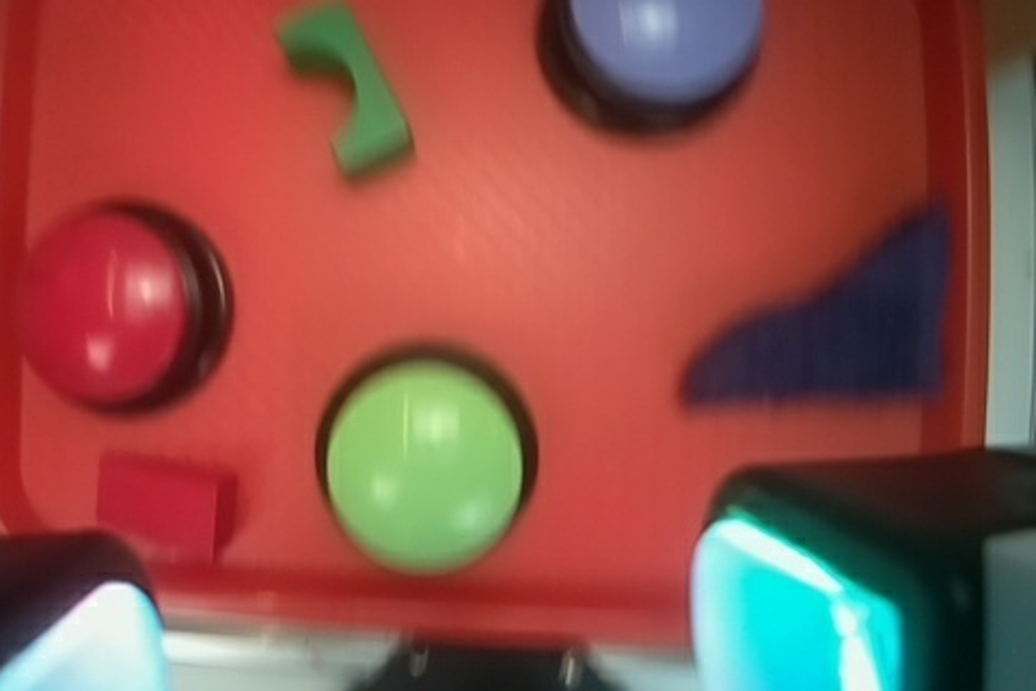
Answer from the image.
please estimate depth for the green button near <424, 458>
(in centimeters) That's 25.7 cm.
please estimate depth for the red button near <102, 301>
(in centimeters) That's 26.3 cm.
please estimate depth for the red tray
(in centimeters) That's 28.8 cm.
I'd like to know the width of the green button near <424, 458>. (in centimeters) Probably around 7.1 cm.
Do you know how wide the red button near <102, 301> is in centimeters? Maybe 6.6 cm.
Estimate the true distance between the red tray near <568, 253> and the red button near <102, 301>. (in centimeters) Close to 18.1 cm.
